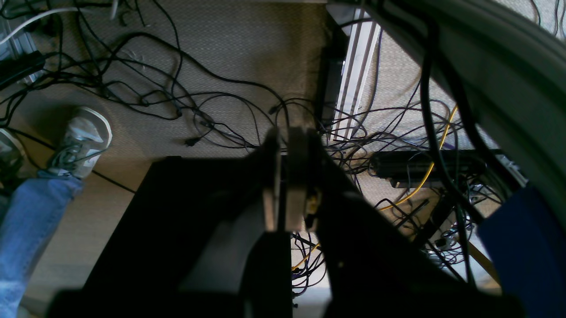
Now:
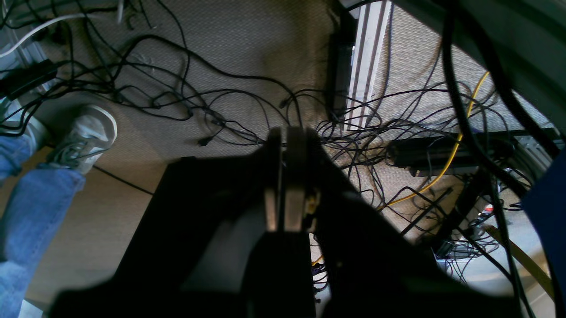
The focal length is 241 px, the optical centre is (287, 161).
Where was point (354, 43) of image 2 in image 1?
[345, 57]
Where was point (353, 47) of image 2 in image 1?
[343, 62]
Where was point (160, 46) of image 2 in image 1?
[152, 44]
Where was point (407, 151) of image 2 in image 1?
[389, 163]
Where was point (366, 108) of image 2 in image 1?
[352, 120]
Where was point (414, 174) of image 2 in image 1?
[394, 185]
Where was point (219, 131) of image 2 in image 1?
[207, 133]
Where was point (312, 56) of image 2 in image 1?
[304, 66]
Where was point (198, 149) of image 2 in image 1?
[185, 149]
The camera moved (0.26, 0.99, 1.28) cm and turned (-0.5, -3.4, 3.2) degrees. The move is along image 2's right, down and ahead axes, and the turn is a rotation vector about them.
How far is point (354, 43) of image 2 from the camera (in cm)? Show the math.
Match in image 1: (345, 57)
Lens distortion: small
Corrected for the turn = (345, 57) rotated by (0.5, 3.4, -3.2) degrees = (354, 49)
Shift in y = 49 - 43 = 6 px, too small to triangulate
Depth by eye ~ 49.2 cm
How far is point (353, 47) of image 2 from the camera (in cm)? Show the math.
Match in image 1: (343, 62)
Lens distortion: small
Corrected for the turn = (343, 62) rotated by (0.5, 3.4, -3.2) degrees = (353, 55)
Shift in y = 55 - 47 = 8 px, too small to triangulate
Depth by eye ~ 50.0 cm
